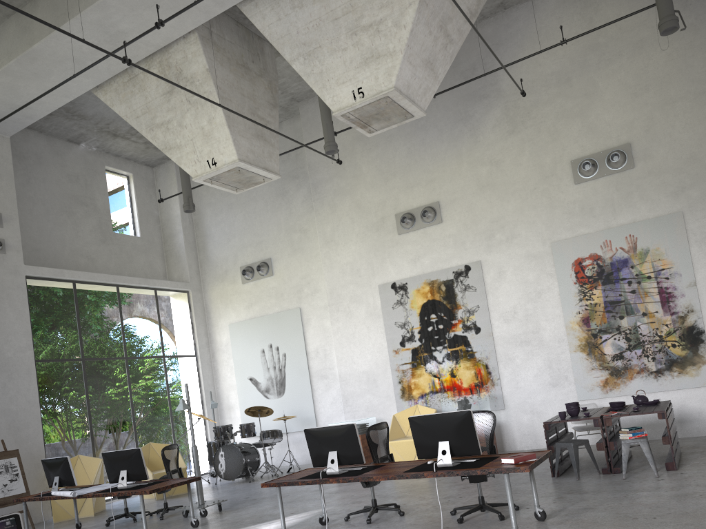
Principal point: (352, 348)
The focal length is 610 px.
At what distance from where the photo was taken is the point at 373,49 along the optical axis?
890 centimetres

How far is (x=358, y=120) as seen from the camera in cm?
973

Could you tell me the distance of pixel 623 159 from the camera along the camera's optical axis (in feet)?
35.2

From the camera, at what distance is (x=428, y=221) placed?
41.5 ft

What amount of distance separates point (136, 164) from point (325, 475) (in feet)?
41.4

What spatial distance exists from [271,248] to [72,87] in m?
5.76

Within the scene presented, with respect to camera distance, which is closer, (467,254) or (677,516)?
(677,516)

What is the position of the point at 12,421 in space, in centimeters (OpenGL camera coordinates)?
(-649, -140, -1156)

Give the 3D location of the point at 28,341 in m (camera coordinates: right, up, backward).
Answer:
(-6.47, 0.15, -12.09)

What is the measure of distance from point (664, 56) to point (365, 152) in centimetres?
599

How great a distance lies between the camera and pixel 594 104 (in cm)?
1108

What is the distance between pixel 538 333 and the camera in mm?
11641

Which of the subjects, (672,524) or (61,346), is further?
(61,346)

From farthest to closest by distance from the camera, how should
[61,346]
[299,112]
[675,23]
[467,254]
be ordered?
[61,346] → [299,112] → [467,254] → [675,23]

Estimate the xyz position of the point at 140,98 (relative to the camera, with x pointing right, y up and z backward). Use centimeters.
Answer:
(-380, 450, -1086)

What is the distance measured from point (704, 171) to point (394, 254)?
19.4 feet

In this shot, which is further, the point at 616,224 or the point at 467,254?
the point at 467,254

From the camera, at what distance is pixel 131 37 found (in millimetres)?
9817

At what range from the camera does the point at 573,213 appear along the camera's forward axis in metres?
11.3

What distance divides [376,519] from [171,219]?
466 inches

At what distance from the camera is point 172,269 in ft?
54.3

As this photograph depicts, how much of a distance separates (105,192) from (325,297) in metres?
6.26

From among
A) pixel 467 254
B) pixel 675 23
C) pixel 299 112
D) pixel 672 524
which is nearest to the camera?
pixel 672 524
